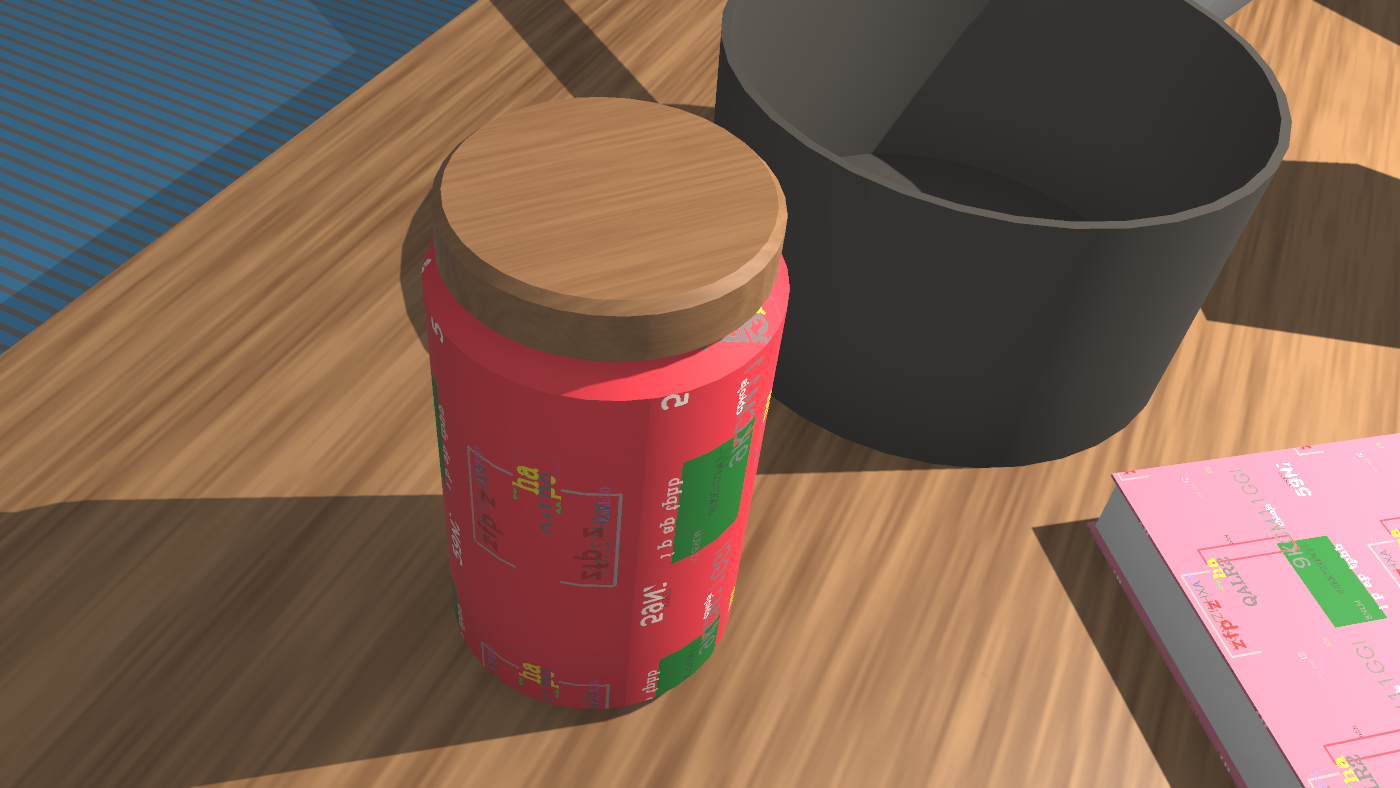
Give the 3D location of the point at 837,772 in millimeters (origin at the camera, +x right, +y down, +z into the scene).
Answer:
(34, 93, 298)

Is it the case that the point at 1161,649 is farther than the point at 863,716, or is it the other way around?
the point at 1161,649

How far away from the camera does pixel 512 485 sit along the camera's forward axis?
0.24m

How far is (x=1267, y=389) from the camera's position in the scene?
41.1cm

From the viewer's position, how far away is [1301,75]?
1.859 feet

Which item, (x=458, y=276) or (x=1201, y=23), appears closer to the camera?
(x=458, y=276)

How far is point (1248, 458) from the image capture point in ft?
1.16

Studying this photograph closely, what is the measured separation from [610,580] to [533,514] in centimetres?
2.5

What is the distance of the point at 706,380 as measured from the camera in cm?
22.5

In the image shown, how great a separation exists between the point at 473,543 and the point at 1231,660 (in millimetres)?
190

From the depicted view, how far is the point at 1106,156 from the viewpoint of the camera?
1.462 feet

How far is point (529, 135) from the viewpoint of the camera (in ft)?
0.79

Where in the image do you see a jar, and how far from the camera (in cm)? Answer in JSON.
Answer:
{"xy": [600, 388], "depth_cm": 22.0}

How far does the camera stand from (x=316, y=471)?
0.35m

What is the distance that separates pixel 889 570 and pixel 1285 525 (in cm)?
11.0

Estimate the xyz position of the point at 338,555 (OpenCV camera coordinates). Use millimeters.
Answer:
(-99, 44, 330)

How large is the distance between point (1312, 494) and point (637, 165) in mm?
229

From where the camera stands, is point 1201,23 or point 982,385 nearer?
point 982,385
